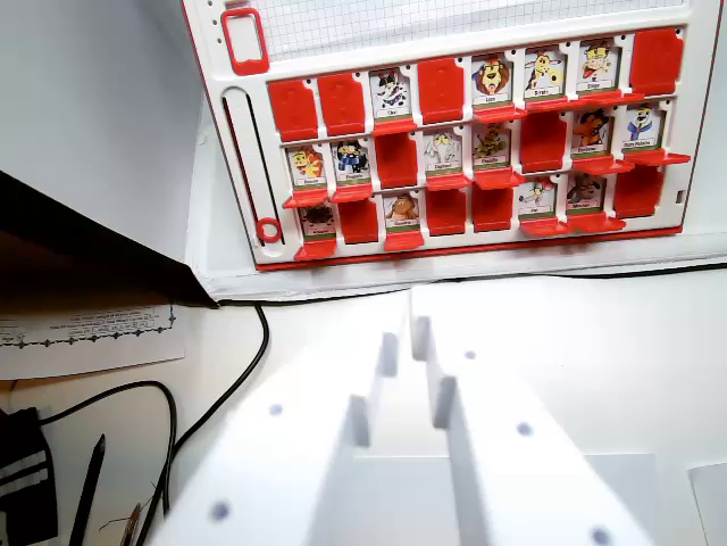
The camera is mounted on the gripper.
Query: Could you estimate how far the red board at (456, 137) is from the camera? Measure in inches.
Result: 10.5 inches
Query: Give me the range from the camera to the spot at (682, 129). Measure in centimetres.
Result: 25.1 centimetres
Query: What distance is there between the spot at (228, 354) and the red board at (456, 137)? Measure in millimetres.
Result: 236 millimetres
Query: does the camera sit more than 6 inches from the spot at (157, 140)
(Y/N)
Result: Y
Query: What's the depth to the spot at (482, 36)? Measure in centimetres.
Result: 23.8 centimetres
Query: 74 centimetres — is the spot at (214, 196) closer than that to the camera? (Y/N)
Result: Y
